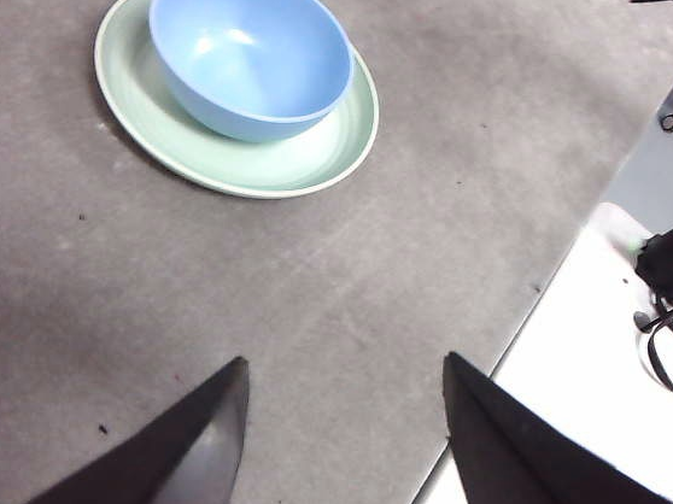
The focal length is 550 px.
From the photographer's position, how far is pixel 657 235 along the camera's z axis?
49.4 centimetres

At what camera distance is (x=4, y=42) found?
358 millimetres

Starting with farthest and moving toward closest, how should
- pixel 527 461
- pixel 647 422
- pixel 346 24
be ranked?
1. pixel 346 24
2. pixel 647 422
3. pixel 527 461

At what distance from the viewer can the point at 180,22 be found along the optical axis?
379 millimetres

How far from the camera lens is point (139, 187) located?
348 mm

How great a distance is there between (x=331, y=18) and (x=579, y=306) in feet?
0.981

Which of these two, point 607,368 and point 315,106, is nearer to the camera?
point 315,106

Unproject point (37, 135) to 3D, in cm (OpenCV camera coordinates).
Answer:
(-18.2, -7.1, 33.8)

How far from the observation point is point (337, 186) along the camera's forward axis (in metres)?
0.410

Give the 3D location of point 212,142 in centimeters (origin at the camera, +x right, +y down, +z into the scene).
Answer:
(-8.5, -7.6, 37.9)

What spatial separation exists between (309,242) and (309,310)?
1.96 inches

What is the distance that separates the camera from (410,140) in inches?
18.09

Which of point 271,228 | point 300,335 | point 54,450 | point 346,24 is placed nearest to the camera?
point 54,450

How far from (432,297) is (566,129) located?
273mm

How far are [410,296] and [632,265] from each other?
0.778ft

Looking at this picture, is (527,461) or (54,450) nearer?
(527,461)

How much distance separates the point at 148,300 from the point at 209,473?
238mm

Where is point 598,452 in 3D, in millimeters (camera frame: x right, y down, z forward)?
(184, 141, 386)

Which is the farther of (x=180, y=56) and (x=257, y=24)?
(x=257, y=24)

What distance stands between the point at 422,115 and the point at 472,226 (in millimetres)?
112

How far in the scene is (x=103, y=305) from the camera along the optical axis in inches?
12.11

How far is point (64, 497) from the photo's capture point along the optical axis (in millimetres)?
73

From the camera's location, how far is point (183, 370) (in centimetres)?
30.9
